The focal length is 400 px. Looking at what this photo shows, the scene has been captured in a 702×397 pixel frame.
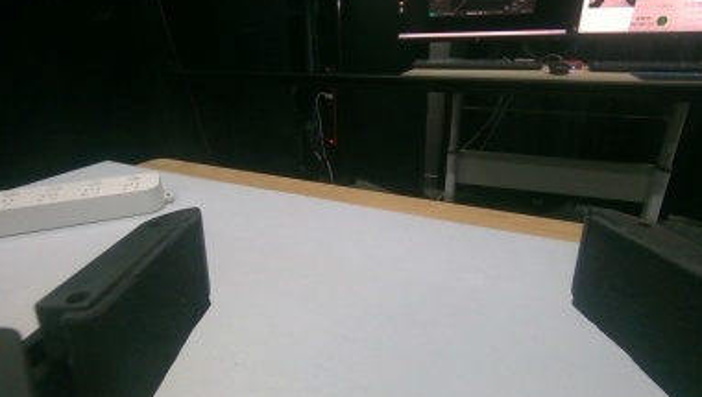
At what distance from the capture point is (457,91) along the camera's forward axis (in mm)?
1068

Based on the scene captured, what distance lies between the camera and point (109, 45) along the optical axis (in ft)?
4.45

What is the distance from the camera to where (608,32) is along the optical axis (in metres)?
1.41

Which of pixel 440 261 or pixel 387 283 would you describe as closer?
pixel 387 283

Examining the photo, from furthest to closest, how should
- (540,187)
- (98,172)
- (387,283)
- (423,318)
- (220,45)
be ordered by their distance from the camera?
(540,187) → (220,45) → (98,172) → (387,283) → (423,318)

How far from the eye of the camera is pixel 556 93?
1.00 meters

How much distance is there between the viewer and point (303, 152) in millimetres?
1925

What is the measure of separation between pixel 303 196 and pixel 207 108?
1244 mm

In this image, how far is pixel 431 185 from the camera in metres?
2.21

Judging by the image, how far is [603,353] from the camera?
0.878 feet

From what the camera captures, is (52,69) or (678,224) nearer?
(52,69)

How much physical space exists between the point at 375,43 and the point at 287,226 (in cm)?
184.7

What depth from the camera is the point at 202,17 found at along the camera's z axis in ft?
4.68

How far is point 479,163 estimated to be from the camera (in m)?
1.78

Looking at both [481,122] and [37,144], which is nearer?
[37,144]

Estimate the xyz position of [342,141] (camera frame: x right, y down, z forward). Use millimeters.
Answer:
(-48, -336, 2361)

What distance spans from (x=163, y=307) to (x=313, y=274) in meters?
0.29

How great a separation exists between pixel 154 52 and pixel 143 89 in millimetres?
154

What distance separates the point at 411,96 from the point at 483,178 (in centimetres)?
60.1

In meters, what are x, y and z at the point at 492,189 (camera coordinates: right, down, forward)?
(0.761, -0.050, 2.172)

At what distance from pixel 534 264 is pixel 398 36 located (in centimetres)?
149.0

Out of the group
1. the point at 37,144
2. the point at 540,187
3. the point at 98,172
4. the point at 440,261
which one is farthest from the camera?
the point at 540,187

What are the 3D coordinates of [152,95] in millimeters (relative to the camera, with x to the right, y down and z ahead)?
(-749, -391, 1497)
